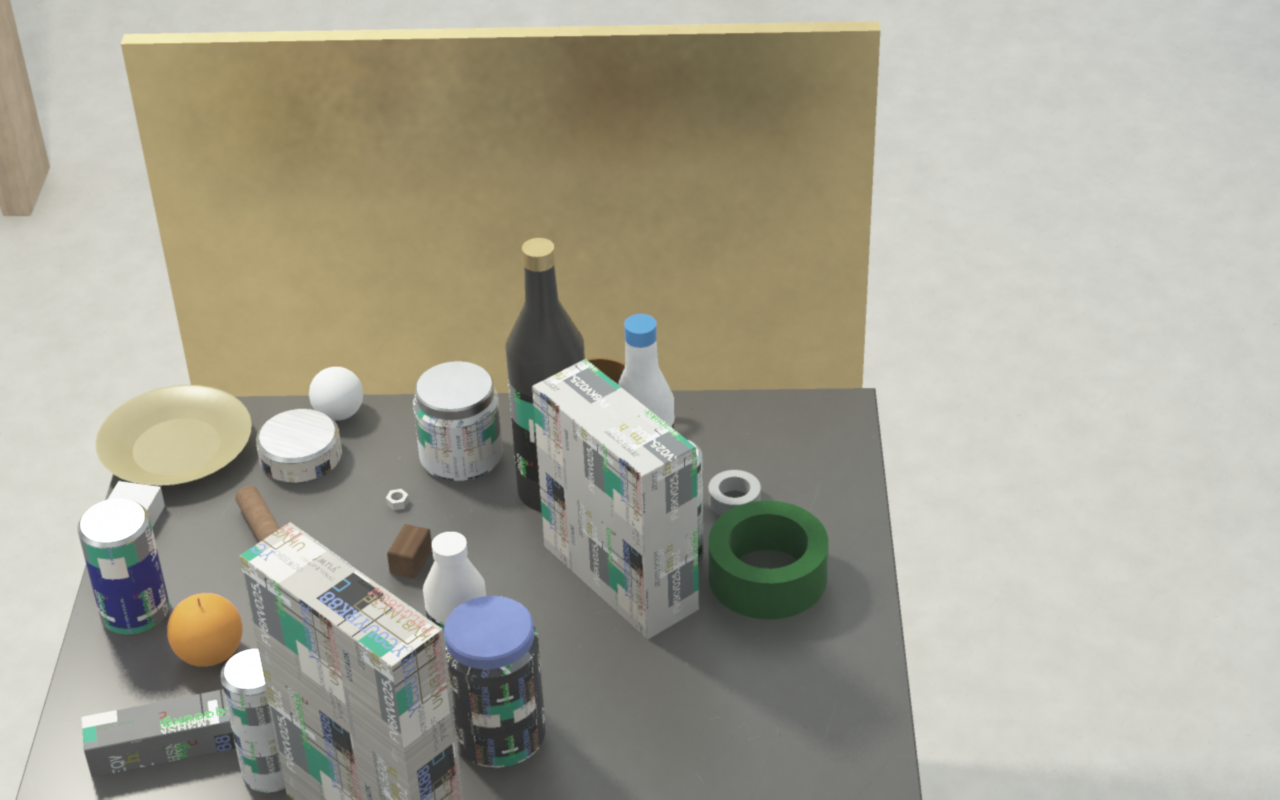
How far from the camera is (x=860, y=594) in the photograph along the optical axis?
6.813 feet

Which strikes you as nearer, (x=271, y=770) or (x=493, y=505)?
(x=271, y=770)

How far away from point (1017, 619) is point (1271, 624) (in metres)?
0.38

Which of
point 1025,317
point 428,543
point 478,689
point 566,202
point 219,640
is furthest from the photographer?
point 1025,317

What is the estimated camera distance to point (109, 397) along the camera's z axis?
3757 mm

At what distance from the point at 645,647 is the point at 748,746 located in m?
0.15

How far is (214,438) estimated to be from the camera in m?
2.27

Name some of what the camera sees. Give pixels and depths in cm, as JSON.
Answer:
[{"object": "can", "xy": [252, 722], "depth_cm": 184.3}]

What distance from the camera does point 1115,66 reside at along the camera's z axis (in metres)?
4.51

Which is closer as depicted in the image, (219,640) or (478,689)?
(478,689)

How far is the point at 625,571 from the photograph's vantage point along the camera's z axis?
2014 mm

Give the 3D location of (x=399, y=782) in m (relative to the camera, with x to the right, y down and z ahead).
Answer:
(-0.191, 0.303, 1.718)

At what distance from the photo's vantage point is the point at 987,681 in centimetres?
319.1

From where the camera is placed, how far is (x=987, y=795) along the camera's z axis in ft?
9.93

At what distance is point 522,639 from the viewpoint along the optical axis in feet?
6.06

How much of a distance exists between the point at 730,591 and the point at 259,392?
2.730 feet

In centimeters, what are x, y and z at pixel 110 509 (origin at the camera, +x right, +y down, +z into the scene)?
(-49.3, 10.2, 201.7)

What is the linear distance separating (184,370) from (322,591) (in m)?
2.20
